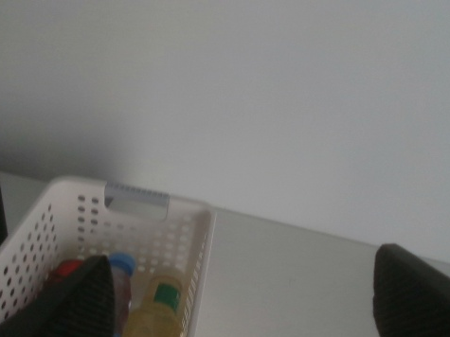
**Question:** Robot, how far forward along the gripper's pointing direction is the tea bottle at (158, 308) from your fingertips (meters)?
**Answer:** 0.27

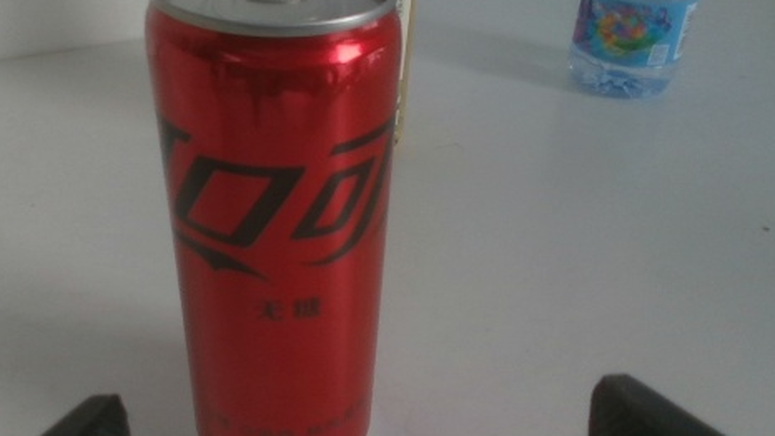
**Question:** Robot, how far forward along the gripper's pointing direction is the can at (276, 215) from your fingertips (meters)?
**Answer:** 0.05

